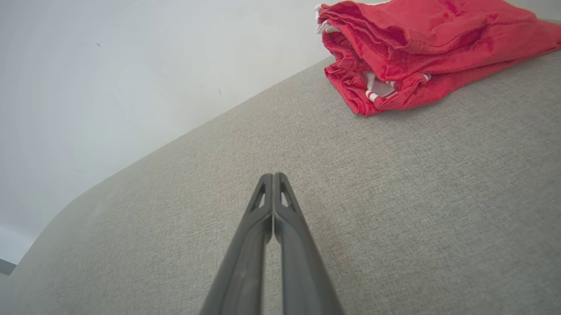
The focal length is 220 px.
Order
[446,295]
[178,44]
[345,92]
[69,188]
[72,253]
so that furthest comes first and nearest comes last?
[69,188]
[178,44]
[72,253]
[345,92]
[446,295]

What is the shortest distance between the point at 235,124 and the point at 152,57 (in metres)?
0.377

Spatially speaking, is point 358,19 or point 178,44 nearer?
point 358,19

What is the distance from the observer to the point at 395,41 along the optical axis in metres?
0.176

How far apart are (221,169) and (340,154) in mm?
151

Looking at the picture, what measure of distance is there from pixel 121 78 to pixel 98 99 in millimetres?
100

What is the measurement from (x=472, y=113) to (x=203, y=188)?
0.282 m

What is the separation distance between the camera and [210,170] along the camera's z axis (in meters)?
0.287

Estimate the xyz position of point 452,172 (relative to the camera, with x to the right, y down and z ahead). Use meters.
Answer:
(0.125, -0.001, 0.152)

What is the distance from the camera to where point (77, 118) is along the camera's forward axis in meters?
0.608

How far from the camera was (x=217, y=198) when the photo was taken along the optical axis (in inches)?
9.51

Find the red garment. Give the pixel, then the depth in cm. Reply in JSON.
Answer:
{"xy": [420, 52], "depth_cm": 17.3}

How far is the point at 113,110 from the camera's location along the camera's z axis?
0.607 meters

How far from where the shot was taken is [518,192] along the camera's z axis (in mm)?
126

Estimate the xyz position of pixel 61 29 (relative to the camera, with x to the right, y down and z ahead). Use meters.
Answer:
(-0.521, -0.347, 0.478)

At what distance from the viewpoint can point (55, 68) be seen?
526mm

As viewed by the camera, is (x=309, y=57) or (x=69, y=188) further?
(x=69, y=188)

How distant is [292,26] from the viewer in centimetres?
53.2
